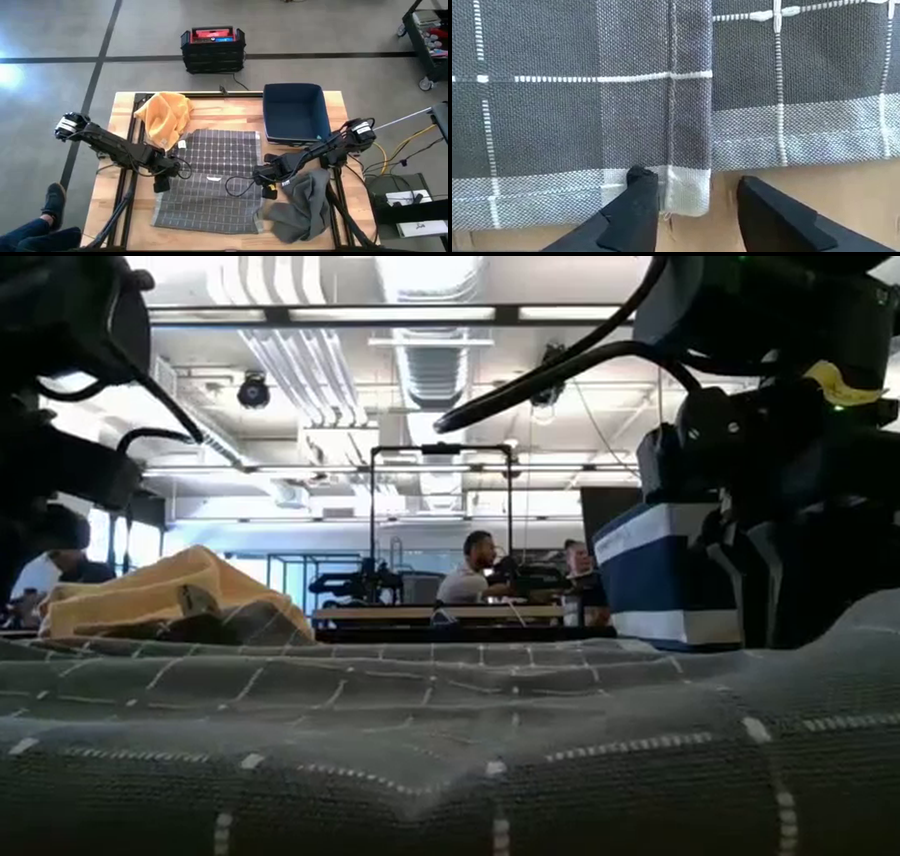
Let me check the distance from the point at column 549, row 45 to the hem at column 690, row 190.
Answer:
6.6 cm
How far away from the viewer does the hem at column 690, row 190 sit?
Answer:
10.5 cm
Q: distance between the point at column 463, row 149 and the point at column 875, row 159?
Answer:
13.9 cm
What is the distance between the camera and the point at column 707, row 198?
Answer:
10.4 cm
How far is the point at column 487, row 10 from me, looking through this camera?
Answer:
9.9 cm
